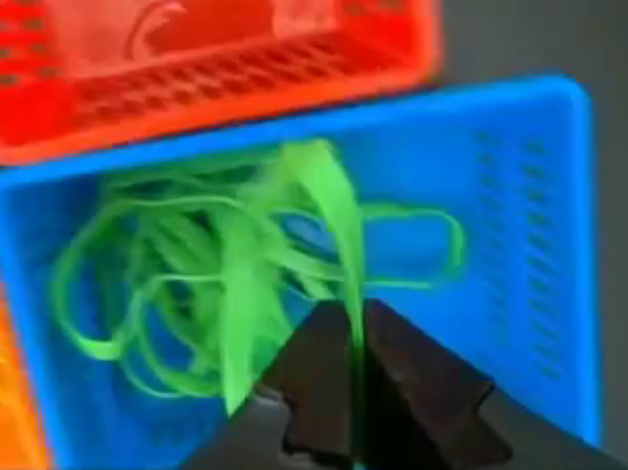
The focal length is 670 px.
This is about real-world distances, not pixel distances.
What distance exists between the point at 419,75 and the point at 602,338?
14.8cm

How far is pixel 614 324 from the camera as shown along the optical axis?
25.9 cm

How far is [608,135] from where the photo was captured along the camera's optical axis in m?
0.239

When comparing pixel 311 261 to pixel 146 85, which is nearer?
pixel 146 85

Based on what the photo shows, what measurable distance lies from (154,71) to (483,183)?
112 millimetres

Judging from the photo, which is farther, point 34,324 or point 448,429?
point 34,324

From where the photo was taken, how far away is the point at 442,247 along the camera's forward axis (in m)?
0.237

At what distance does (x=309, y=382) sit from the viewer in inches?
3.00

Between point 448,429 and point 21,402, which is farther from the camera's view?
point 21,402

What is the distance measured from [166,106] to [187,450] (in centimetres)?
11.7

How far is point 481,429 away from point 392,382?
13mm

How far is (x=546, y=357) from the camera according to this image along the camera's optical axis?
0.211m

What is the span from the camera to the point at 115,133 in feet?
0.521

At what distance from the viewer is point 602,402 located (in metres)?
0.268

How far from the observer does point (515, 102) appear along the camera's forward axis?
17.2 centimetres

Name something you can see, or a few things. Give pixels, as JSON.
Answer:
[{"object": "green rubber band", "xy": [309, 235]}]

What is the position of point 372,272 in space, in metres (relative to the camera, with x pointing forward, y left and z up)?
(0.235, -0.020, -0.013)

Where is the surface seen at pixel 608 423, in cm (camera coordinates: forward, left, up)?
(27.1, -11.5, -7.4)
